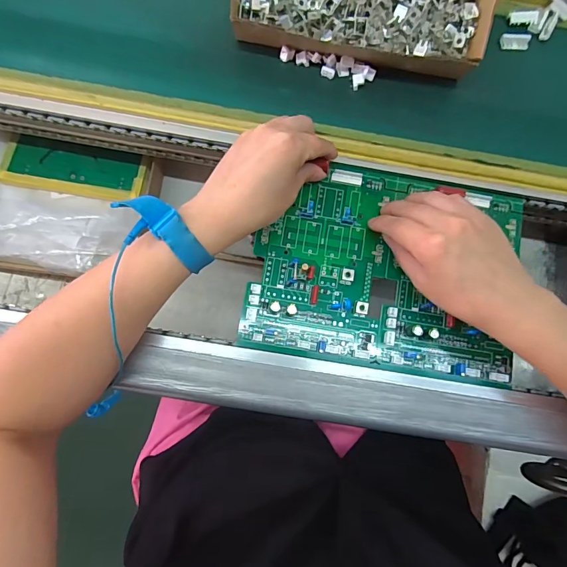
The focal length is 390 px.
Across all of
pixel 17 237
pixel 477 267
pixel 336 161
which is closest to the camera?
pixel 477 267

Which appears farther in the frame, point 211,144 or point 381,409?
point 211,144

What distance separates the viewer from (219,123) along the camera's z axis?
35.2cm

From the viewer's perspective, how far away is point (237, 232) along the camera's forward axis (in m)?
0.282

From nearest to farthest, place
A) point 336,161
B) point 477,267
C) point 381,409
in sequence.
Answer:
point 477,267
point 381,409
point 336,161

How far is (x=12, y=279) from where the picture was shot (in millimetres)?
424

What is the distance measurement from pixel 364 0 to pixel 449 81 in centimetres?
10.8

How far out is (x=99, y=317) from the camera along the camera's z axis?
25.7 cm

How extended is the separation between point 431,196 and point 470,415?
0.602 ft

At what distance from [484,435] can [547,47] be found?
0.373m

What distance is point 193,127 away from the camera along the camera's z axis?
35.3 cm

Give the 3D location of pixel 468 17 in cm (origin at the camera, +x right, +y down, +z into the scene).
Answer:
(16.4, -23.5, 34.3)

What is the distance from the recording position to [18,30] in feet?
1.145

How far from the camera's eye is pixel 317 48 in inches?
13.65

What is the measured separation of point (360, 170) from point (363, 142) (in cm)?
2.5

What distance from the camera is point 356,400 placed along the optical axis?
32.1 cm

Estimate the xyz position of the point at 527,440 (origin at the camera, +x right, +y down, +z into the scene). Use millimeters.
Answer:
(199, 128, 317)

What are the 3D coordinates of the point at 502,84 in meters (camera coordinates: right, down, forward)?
(0.214, -0.194, 0.379)

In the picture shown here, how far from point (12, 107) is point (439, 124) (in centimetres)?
40.2

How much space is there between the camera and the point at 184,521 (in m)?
0.366

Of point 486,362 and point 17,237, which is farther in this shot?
point 17,237

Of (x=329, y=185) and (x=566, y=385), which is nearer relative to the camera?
(x=566, y=385)

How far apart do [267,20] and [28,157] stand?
28.7 centimetres
